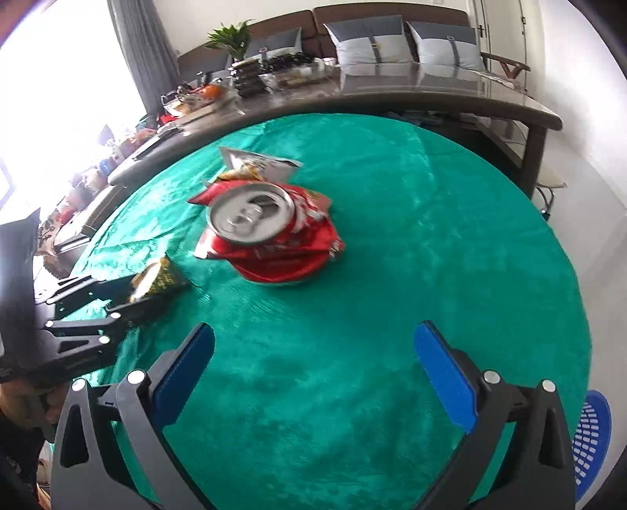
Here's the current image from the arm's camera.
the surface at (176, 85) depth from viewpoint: 1.55 metres.
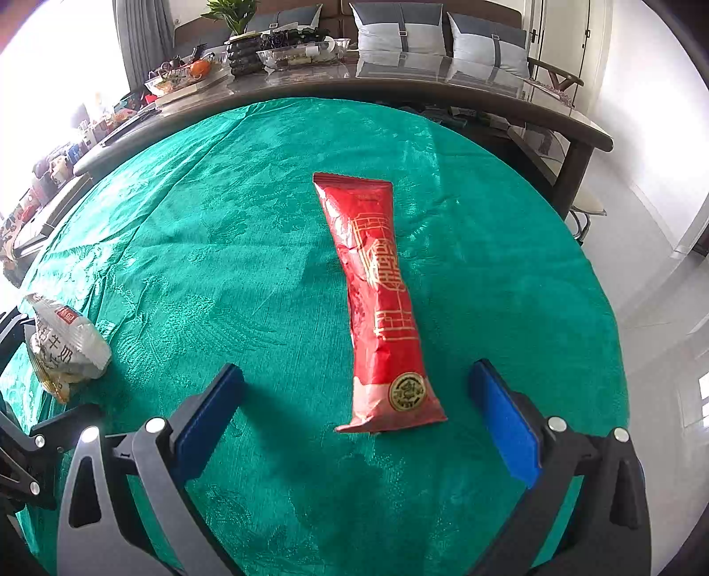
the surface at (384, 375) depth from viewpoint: 0.08 metres.
